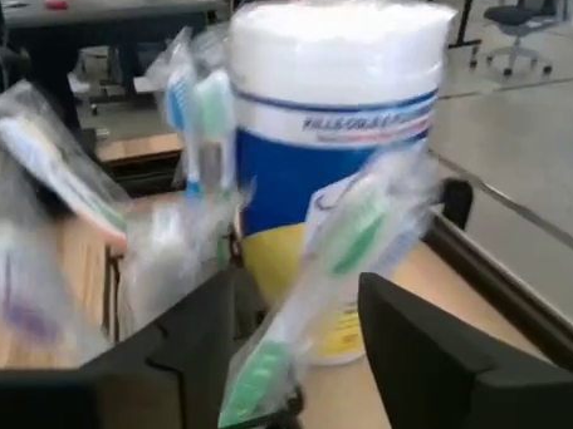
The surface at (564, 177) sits 2.364 m from the camera.
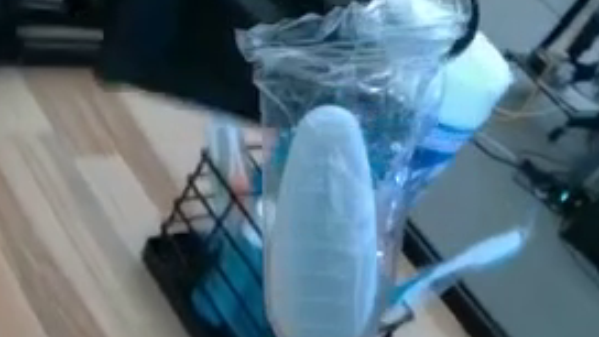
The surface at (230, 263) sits 0.457 m from the camera.
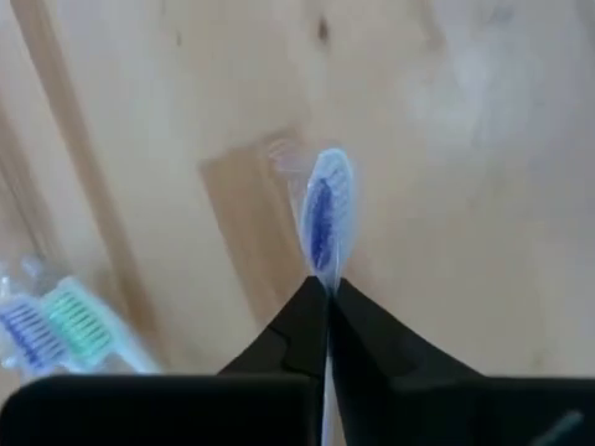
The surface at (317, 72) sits 0.130 m from the camera.
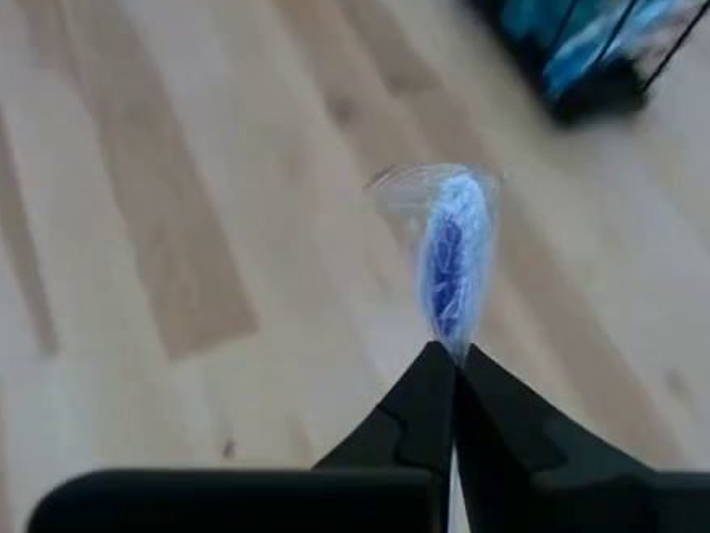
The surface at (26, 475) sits 0.237 m from the camera.
